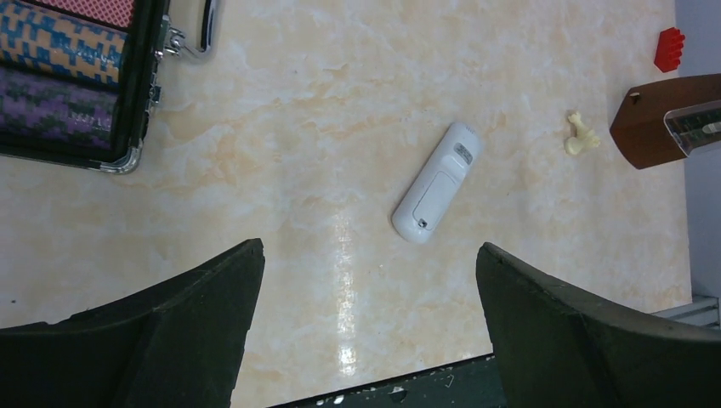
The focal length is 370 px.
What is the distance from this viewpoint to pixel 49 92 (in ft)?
0.735

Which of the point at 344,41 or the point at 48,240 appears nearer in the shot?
the point at 48,240

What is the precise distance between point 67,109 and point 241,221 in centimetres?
13.9

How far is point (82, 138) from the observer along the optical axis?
0.767 feet

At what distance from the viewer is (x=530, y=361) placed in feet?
0.323

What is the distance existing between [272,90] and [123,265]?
0.611 feet

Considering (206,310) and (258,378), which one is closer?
(206,310)

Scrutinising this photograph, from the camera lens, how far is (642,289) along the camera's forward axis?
563mm

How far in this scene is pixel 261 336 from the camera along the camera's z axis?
1.037ft

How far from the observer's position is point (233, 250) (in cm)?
13.1

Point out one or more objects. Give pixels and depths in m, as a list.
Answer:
- table (366, 251): 0.363 m
- red block (669, 48): 0.597 m

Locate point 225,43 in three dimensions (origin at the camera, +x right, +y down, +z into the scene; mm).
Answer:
(-121, -138, 313)

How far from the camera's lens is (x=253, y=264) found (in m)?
0.136

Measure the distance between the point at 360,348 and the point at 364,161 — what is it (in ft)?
0.596

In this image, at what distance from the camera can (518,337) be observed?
0.106 meters

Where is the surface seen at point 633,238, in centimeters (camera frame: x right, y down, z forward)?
(40.9, 5.2, 55.7)

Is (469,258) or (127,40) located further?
(469,258)

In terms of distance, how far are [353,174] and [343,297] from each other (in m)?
0.119
